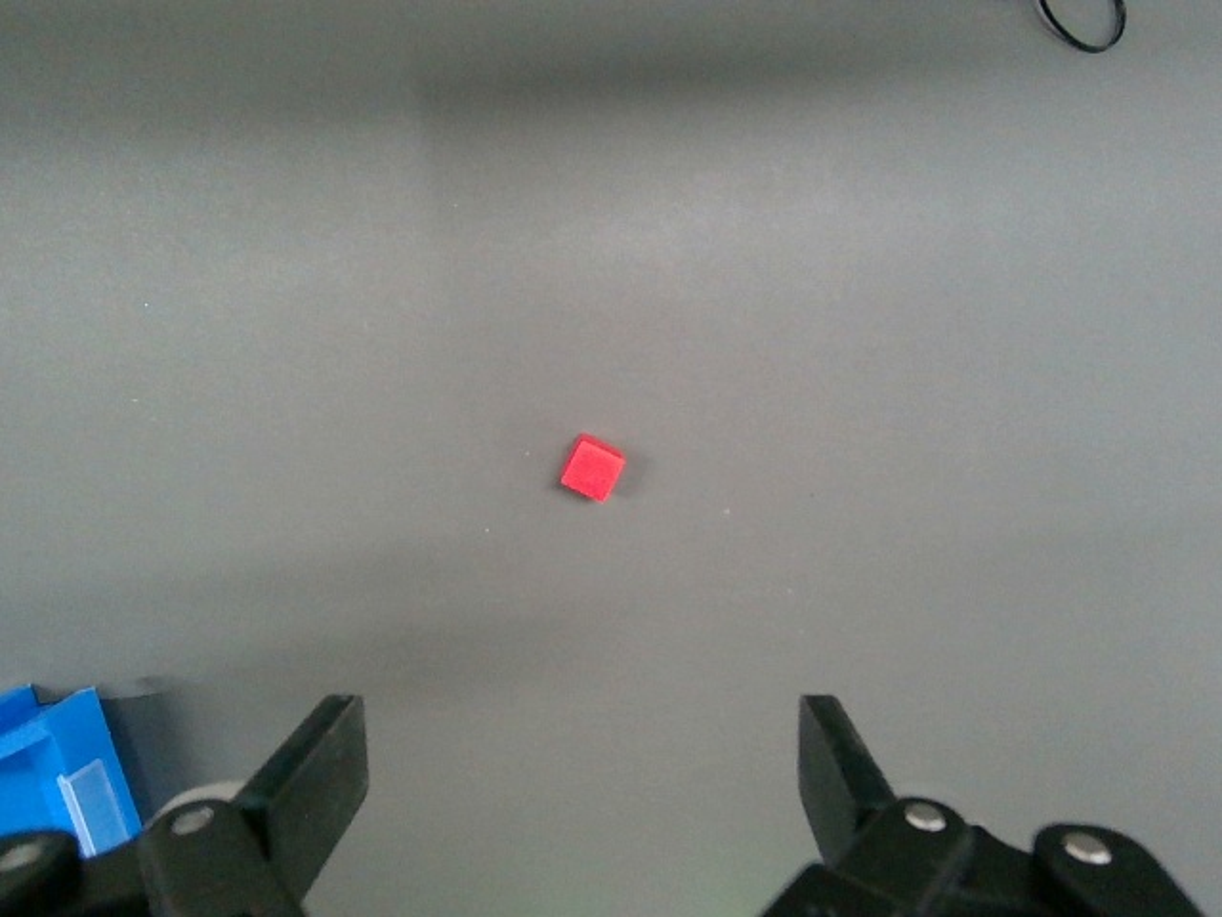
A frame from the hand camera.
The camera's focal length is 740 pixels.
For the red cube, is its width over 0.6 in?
Yes.

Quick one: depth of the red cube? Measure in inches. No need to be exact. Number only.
22

